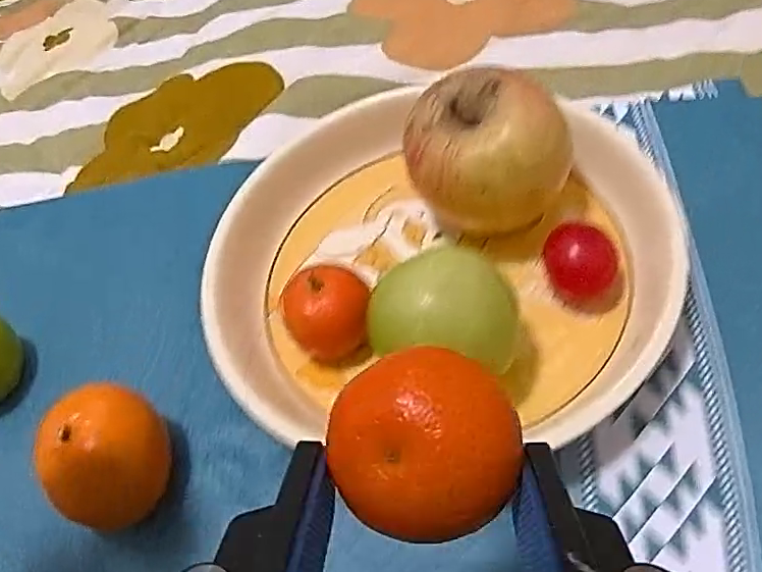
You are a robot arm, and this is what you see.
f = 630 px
Query: If a gripper carried one of them right in front of its camera, which would leave less of the scene visible, the orange near (425, 443) or the apple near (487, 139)?
Result: the apple
Query: With y measured upward from the image's bottom edge, is the y of the orange near (425, 443) greater than the y of the tomato near (578, 254)?
Result: no
Query: A tight bounding box around the tomato near (578, 254) must grow to also include the orange near (425, 443). Which side edge has to be pushed outward, the right or left one?
Result: left
Query: If a list named the orange near (425, 443) as the compact one and the apple as the bulky one, would the list contain an error?
Result: no
Query: Suppose a depth sensor's output is colored so far things are bright and near things are dark. Which of the orange near (425, 443) or the tomato near (578, 254) shows up brighter?
Result: the tomato
Query: If you slide a sheet of paper up over the printed photo from its bottom edge, which of the tomato near (578, 254) or the apple gets hidden first?
Result: the tomato
